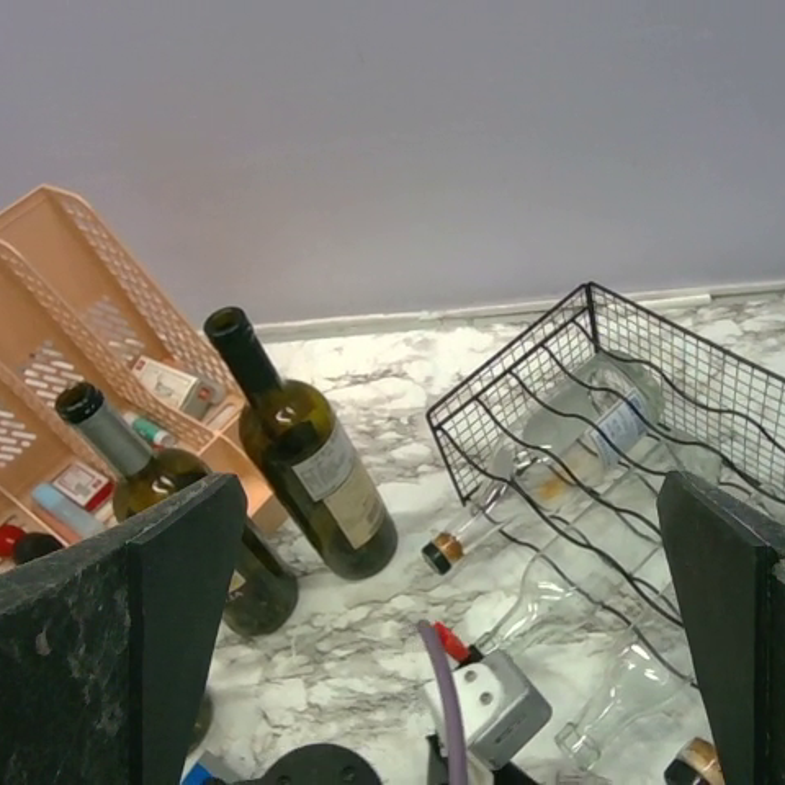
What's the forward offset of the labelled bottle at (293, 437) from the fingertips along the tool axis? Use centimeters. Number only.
23.2

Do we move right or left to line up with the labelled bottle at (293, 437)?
left

